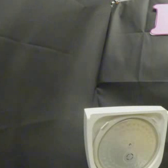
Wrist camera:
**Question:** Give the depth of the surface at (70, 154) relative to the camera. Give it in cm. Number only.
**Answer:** 86.9

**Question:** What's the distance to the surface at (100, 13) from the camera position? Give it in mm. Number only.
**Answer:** 1152

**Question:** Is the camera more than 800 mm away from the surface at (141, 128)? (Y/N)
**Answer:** N.

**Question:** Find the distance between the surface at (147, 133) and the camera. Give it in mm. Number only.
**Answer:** 426

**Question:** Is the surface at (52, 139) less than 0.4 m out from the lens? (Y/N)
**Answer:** N.

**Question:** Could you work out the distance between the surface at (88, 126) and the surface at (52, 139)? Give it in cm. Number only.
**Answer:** 53.3

